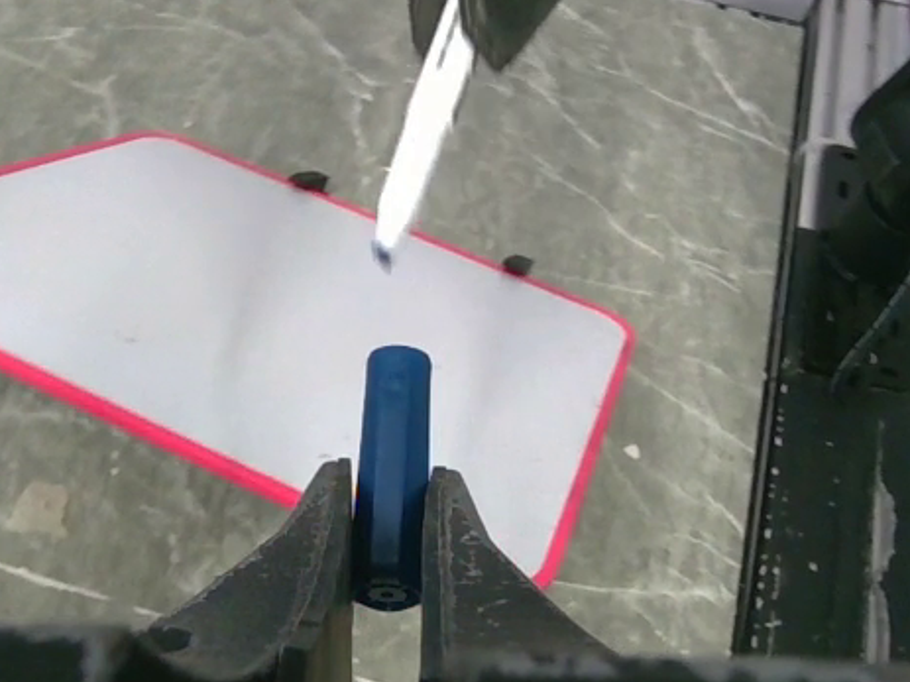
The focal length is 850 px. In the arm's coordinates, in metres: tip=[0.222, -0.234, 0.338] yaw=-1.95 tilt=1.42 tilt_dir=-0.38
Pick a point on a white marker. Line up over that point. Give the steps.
White marker: at (447, 67)
Where the gripper would land: (401, 486)
Gap right in the picture ≈ 0.008 m
Gap up in the picture ≈ 0.084 m
Picture right, in the arm's axes = (cos(yaw), sin(yaw)) = (cos(-1.95), sin(-1.95)) = (-0.370, -0.929)
Picture up, in the arm's axes = (-sin(yaw), cos(yaw)) = (0.929, -0.370)
Move = gap right × picture right + gap up × picture up = 0.008 × (-0.370, -0.929) + 0.084 × (0.929, -0.370) = (0.075, -0.039) m
New position = tip + move = (0.222, -0.234) + (0.075, -0.039) = (0.297, -0.273) m
Distance to move = √(0.075² + (-0.039)²) = 0.085 m
Already lined up (within 0.02 m)? 0.085 ≥ 0.02, so no
